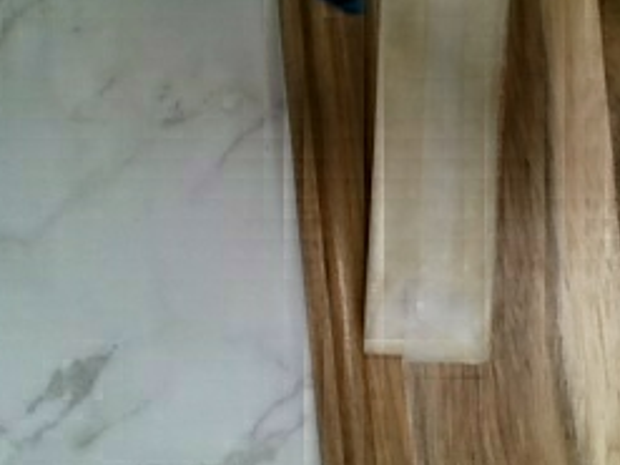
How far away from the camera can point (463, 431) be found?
0.717 feet

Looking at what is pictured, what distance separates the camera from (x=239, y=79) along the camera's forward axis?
25.0 centimetres

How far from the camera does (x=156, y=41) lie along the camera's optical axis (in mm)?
258

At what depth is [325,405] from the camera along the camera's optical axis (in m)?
0.234

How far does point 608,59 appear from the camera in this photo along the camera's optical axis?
7.97 inches

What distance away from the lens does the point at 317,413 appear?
23.6 centimetres

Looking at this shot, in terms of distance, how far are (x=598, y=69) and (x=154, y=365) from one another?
0.547 feet

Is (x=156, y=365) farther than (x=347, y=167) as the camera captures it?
Yes

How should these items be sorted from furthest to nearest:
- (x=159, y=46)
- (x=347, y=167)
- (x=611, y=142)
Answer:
(x=159, y=46) > (x=347, y=167) > (x=611, y=142)

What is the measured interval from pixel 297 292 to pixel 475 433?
0.070m

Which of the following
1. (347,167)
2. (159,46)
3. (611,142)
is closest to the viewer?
(611,142)

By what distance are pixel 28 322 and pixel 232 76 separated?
10.8 cm

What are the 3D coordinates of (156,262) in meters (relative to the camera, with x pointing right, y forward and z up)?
(-0.049, 0.261, -0.010)

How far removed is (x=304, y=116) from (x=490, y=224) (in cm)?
6.4

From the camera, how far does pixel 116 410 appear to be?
26.7 centimetres

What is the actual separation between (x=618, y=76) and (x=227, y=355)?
0.147m

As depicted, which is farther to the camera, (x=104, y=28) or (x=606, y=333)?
(x=104, y=28)

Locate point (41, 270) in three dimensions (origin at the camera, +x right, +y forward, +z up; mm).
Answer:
(-89, 273, -12)

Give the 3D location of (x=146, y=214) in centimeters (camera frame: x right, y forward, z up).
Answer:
(-5.3, 26.1, 0.6)

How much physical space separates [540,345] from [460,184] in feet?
0.165

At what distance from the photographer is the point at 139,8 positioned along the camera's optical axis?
26.0cm

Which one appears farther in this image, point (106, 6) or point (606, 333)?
point (106, 6)

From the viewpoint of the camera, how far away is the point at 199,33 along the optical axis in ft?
0.832
